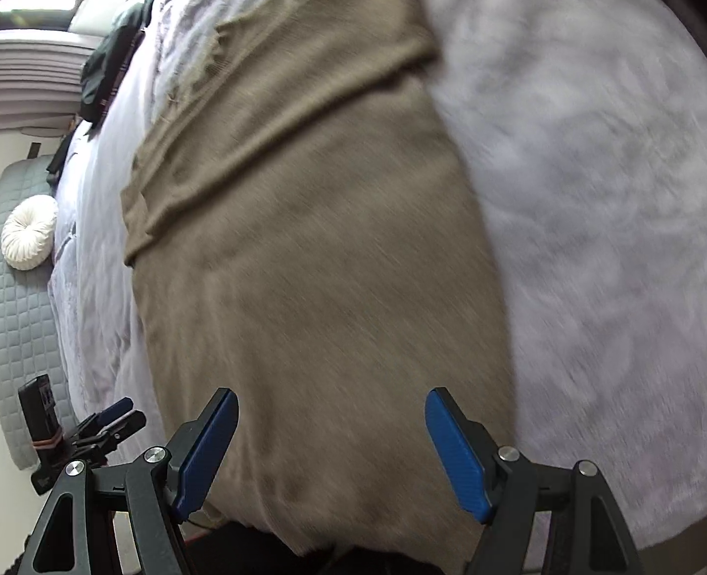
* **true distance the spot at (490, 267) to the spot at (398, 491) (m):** 0.133
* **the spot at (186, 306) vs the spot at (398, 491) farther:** spot at (186, 306)
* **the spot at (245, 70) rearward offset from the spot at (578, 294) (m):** 0.119
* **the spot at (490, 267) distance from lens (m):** 0.137
